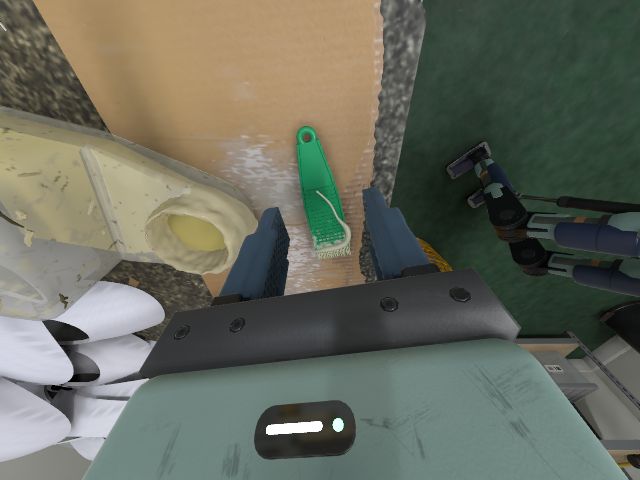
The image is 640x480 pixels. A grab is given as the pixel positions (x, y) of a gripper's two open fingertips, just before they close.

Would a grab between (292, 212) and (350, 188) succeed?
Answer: Yes

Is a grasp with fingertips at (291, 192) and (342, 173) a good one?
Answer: Yes

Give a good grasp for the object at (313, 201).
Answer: [[292, 208], [352, 195]]

